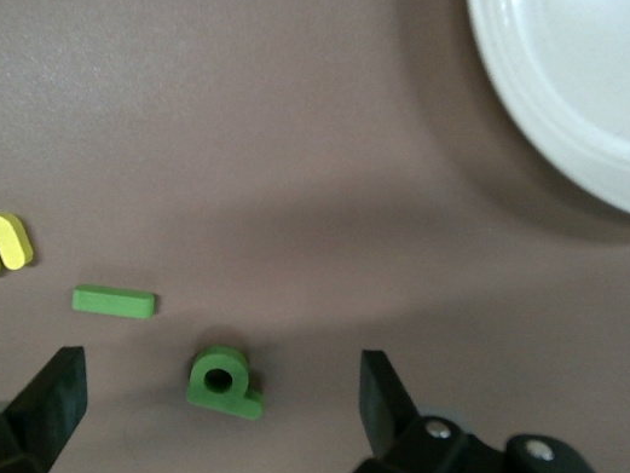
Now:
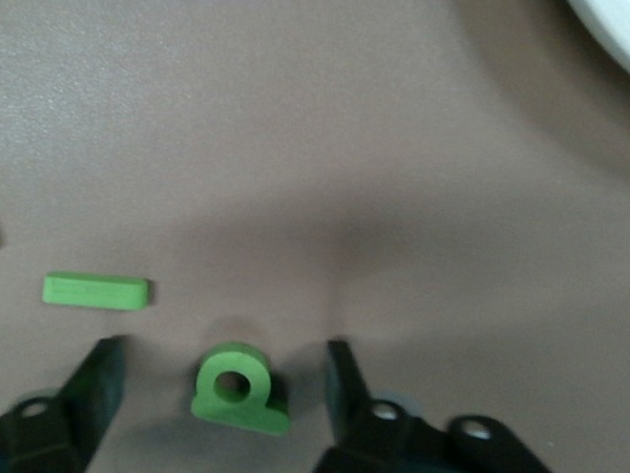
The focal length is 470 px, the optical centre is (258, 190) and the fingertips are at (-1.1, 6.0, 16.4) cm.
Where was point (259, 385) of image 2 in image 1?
[239, 379]
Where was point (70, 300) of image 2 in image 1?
[94, 309]
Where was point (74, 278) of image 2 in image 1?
[97, 292]
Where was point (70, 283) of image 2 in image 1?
[94, 296]
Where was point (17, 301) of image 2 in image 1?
[51, 307]
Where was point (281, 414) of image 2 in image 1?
[255, 402]
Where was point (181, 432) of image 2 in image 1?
[178, 416]
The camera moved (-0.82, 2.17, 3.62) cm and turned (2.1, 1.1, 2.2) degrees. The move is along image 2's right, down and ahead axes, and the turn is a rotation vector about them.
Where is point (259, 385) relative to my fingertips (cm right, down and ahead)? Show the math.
In image 1: (239, 379)
Lens distortion: small
Without the rotation = (239, 379) rotated by (-2.1, -1.1, -2.2) degrees = (237, 400)
Parallax in x = 237 - 259 = -22 px
Pixels from centre = 237 - 258 = -21 px
Depth = (focal length * move right - pixels from centre * move ahead) / parallax = (470 * (-0.82) - (-21) * 3.62) / (-22) = (-385.4 - (-76.02)) / (-22) = -309.38 / (-22) = 14.1 cm
Right of the camera = (x - centre x) * depth / focal length = (259 - 258) * 14.1 / 470 = 0.0 cm
Down from the camera = (y - centre y) * depth / focal length = (385 - 190) * 14.1 / 470 = 5.8 cm
From the fingertips = (right, down, depth) - fingertips = (0.0, 5.8, 14.1) - (-1.1, 6.0, 16.4) = (1.1, -0.2, -2.3) cm
Would closing now pinch that exact spot? yes
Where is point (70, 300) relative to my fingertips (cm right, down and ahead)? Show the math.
In image 1: (94, 309)
Lens distortion: small
Without the rotation = (94, 309) rotated by (-2.1, -1.1, -2.2) degrees = (87, 335)
Parallax in y = 335 - 300 = 35 px
Pixels from centre = 335 - 190 = 145 px
Depth = (focal length * move down - pixels from centre * move ahead) / parallax = (470 * 2.17 - 145 * 3.62) / 35 = (1019.9 - 524.9) / 35 = 495 / 35 = 14.1 cm
Right of the camera = (x - centre x) * depth / focal length = (70 - 258) * 14.1 / 470 = -5.6 cm
Down from the camera = (y - centre y) * depth / focal length = (300 - 190) * 14.1 / 470 = 3.3 cm
From the fingertips = (right, down, depth) - fingertips = (-5.6, 3.3, 14.1) - (-1.1, 6.0, 16.4) = (-4.5, -2.7, -2.3) cm
Would closing now pinch that exact spot? no
